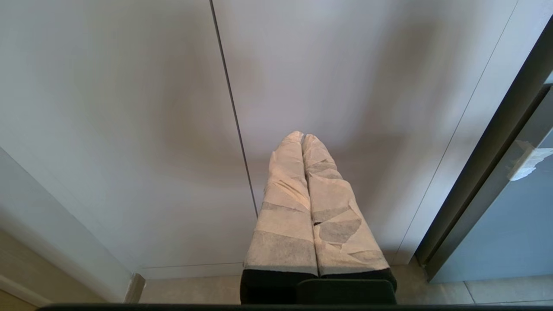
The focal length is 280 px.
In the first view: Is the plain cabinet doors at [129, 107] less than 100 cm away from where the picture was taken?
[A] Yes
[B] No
[A]
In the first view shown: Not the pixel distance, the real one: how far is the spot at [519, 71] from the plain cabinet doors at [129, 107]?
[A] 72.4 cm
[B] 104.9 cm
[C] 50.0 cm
[A]
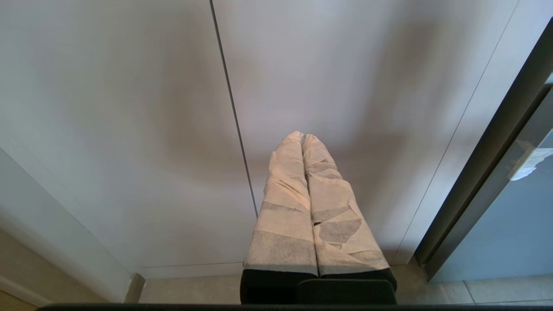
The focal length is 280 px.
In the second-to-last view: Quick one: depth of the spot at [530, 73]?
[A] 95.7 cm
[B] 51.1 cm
[B]
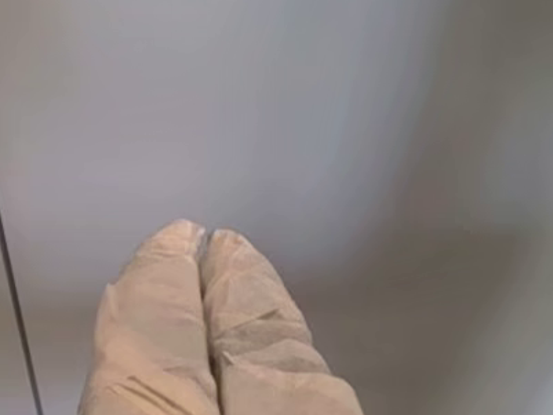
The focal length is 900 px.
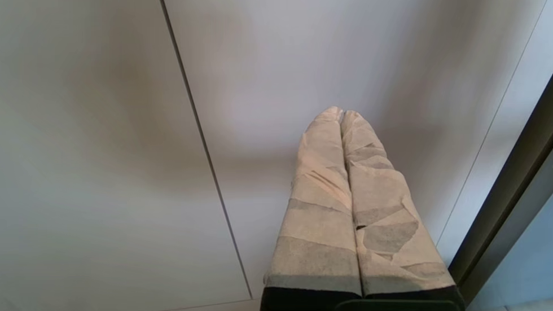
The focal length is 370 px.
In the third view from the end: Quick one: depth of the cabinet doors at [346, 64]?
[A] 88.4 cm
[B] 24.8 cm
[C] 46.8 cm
[C]
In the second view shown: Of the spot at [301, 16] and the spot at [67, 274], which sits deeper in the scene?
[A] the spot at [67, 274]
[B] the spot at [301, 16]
[A]
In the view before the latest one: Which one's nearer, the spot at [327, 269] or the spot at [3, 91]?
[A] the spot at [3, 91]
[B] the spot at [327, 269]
[A]
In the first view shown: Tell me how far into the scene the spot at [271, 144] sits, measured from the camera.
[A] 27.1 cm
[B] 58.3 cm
[B]
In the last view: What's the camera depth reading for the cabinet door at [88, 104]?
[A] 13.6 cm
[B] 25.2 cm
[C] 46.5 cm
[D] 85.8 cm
[C]
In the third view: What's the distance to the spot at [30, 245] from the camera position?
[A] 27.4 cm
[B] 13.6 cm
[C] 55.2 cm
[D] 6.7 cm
[C]
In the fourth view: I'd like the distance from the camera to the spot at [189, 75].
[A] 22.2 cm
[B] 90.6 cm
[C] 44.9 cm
[C]
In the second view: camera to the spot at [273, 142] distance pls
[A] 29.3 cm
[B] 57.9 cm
[B]
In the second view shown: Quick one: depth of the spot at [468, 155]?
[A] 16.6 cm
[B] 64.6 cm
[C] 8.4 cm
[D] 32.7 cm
[B]
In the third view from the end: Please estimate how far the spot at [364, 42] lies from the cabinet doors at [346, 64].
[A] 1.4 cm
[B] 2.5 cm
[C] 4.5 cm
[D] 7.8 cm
[C]
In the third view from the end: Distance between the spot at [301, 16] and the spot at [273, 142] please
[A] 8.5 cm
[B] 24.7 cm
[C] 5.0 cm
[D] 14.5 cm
[B]
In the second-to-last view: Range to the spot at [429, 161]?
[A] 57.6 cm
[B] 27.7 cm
[A]
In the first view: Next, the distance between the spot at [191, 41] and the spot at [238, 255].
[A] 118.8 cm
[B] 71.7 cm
[B]
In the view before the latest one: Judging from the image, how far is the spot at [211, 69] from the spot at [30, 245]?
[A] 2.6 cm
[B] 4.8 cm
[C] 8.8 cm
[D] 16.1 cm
[D]
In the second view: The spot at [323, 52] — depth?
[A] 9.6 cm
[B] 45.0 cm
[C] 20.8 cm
[B]
